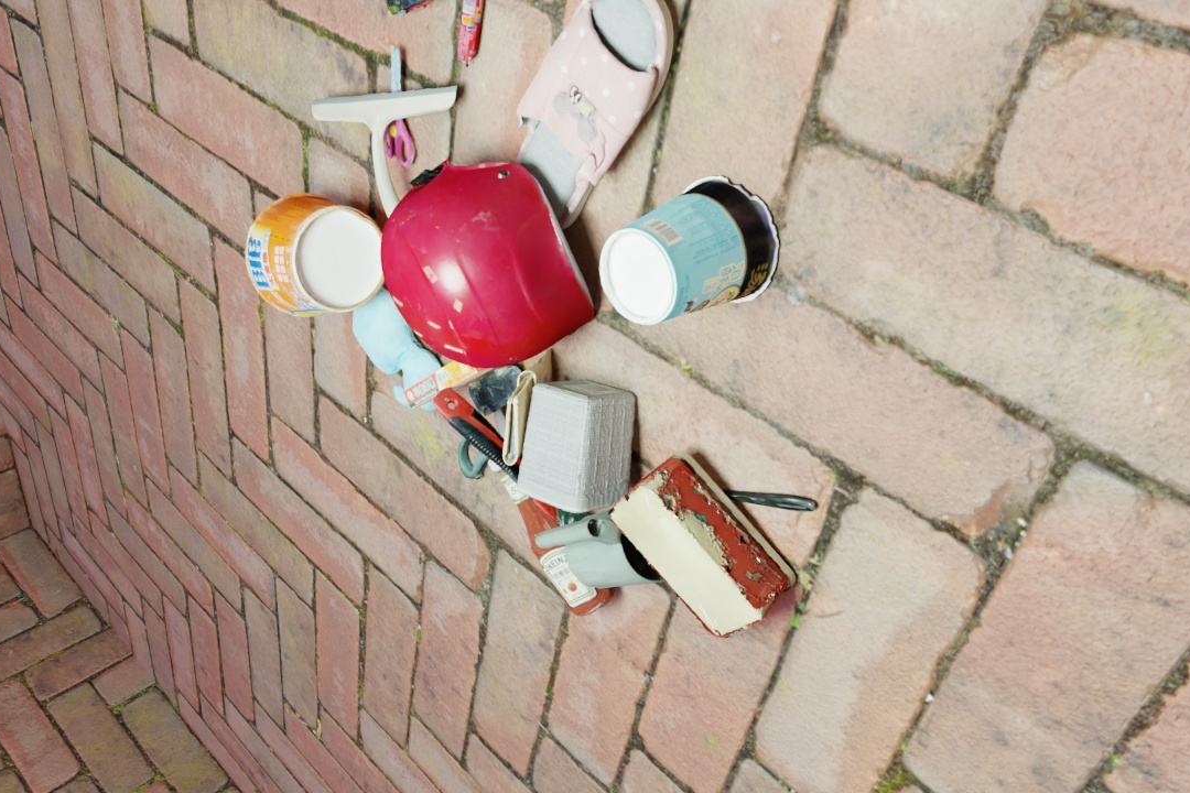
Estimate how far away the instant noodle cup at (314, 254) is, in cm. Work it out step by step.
Edges: (245, 254), (380, 254)
Real size across the line of sight ≈ 15.9 cm
Size in pixels = 380 − 245 = 135 px
Focal length ≈ 1010 px
Distance = focal length × real size ÷ size in pixels = 1010 × 15.9 ÷ 135 = 119.0 cm
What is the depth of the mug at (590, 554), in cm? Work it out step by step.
Edges: (535, 537), (661, 580)
Real size across the line of sight ≈ 13.7 cm
Size in pixels = √((661 − 535)² + (580 − 537)²) = 133 px
Distance = focal length × real size ÷ size in pixels = 1010 × 13.7 ÷ 133 = 104.0 cm
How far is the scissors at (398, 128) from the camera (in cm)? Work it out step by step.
Edges: (391, 46), (409, 166)
Real size across the line of sight ≈ 13.2 cm
Size in pixels = √((409 − 391)² + (166 − 46)²) = 121 px
Distance = focal length × real size ÷ size in pixels = 1010 × 13.2 ÷ 121 = 110.2 cm
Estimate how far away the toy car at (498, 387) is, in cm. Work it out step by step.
Edges: (471, 399), (521, 370)
Real size across the line of sight ≈ 6.6 cm
Size in pixels = √((521 − 471)² + (399 − 370)²) = 58 px
Distance = focal length × real size ÷ size in pixels = 1010 × 6.6 ÷ 58 = 114.9 cm
